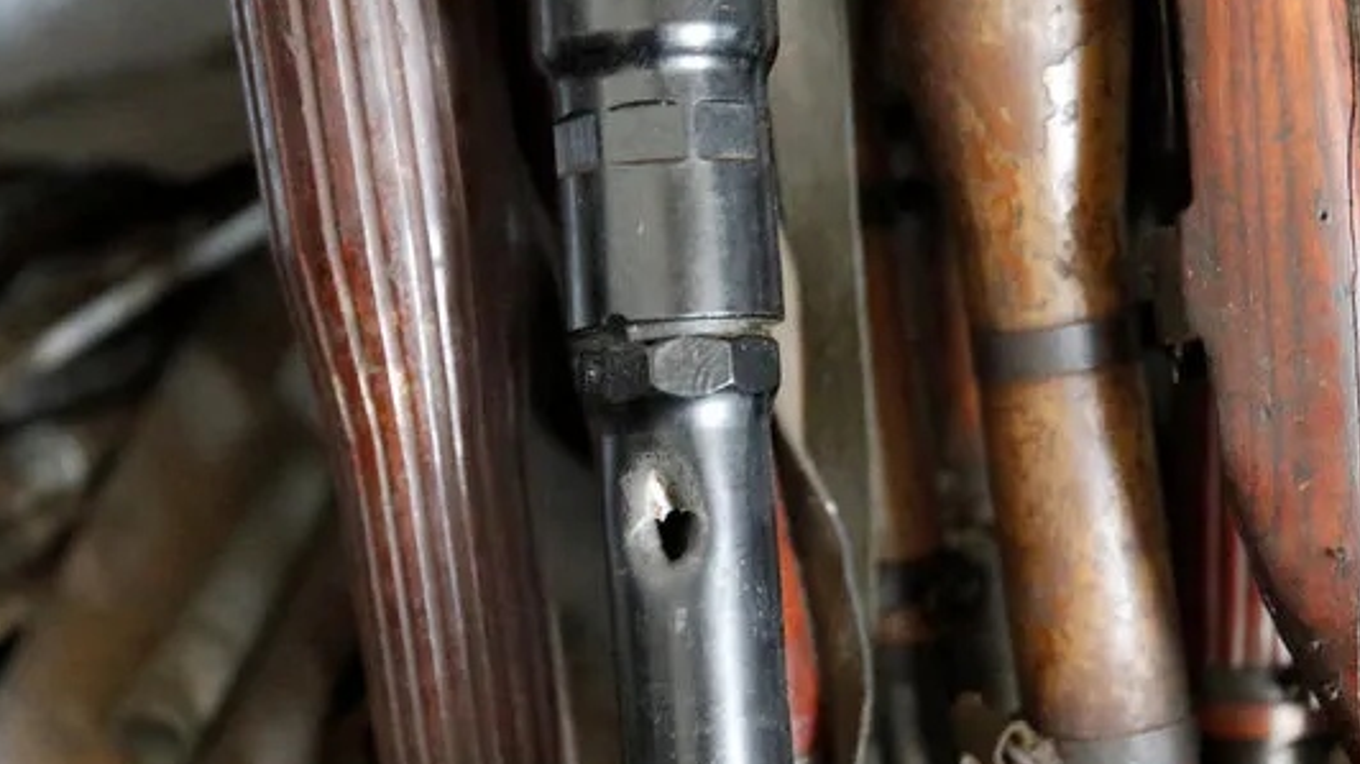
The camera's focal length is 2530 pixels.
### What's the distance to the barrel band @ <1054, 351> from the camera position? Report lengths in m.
0.728 m.

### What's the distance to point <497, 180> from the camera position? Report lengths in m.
0.716 m.

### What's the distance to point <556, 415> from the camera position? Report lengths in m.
0.786 m.

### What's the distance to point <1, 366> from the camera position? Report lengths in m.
0.835 m.

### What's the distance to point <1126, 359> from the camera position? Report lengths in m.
0.733 m.

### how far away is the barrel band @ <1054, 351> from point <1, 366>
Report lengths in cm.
35.0 cm.

